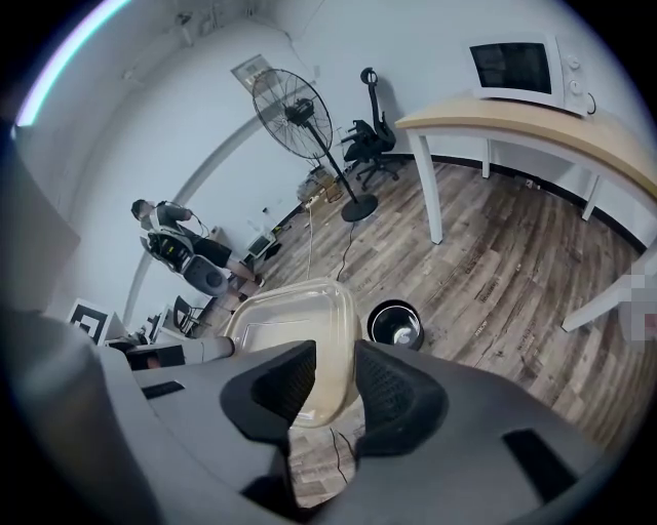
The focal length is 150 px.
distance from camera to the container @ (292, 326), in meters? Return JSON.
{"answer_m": 0.145}

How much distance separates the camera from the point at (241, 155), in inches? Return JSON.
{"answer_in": 68.1}

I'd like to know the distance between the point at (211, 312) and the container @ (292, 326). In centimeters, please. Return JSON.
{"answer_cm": 319.8}

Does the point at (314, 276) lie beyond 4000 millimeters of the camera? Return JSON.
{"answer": false}

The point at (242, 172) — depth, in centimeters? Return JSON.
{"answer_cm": 185.8}

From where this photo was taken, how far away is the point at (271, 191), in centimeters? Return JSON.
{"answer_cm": 218.0}

